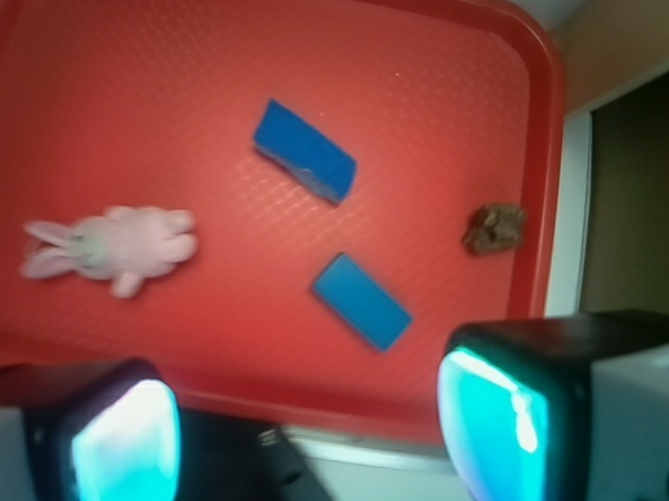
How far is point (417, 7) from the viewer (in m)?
0.26

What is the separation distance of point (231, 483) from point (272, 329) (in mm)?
95

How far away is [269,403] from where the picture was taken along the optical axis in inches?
8.48

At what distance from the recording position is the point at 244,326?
23.1cm

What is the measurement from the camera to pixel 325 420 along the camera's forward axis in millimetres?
218

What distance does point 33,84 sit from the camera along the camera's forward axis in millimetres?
222

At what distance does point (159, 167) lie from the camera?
23.1 centimetres

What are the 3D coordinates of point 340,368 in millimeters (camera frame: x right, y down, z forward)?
(4, 77, 238)

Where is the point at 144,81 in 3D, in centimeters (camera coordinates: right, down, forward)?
(-12.9, -11.5, 23.3)

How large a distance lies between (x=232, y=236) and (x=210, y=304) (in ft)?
0.15

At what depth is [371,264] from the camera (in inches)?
9.65

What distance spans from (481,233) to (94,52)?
29.2 centimetres

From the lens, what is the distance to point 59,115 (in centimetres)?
22.4

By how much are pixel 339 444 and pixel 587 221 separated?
0.780ft

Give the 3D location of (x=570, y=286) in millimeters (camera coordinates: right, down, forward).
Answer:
(172, 26, 265)

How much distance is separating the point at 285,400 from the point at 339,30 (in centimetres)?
25.3

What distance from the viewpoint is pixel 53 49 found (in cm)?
22.5

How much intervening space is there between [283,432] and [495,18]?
1.054 feet

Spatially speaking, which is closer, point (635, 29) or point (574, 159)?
point (635, 29)
